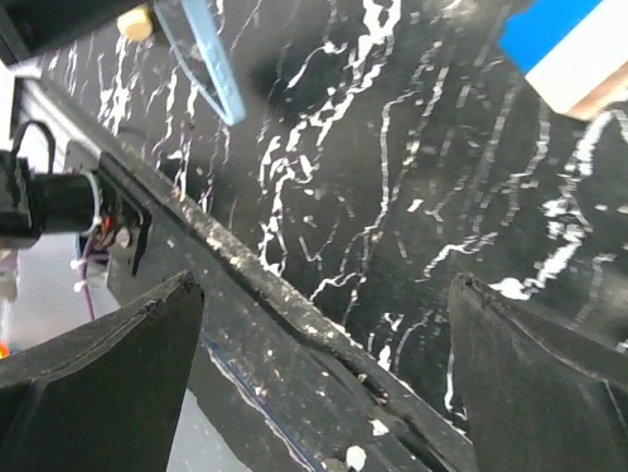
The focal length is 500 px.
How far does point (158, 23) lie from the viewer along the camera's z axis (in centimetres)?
42.2

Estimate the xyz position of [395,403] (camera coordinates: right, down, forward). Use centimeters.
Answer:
(4.5, 9.2, 27.6)

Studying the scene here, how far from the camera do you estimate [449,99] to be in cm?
23.4

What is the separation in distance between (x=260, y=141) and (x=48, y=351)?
26.1cm

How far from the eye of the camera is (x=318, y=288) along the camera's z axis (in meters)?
0.306

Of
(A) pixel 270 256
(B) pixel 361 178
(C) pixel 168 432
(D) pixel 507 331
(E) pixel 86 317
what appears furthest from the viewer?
(E) pixel 86 317

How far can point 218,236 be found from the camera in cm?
39.4

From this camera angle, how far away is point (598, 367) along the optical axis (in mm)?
77

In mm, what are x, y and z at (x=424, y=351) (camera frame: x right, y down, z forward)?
(57, 59, 255)

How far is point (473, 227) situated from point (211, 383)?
10.25 inches

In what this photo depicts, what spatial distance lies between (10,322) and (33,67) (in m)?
0.411

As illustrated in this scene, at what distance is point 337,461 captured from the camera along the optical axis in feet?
0.995

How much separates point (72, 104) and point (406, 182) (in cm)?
47.2

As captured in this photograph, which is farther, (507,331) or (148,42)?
(148,42)

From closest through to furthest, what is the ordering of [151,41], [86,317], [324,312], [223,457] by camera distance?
[324,312] → [223,457] → [151,41] → [86,317]

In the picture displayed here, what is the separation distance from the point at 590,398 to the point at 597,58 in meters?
0.136

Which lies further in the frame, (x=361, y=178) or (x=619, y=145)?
(x=361, y=178)

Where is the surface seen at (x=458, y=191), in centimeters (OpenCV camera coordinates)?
(6.9, -2.2, 23.5)

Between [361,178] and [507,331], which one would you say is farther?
[361,178]

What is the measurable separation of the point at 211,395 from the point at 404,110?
0.274 m

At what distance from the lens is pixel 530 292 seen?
0.702 ft

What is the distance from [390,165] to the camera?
261 millimetres

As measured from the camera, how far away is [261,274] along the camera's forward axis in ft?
1.164
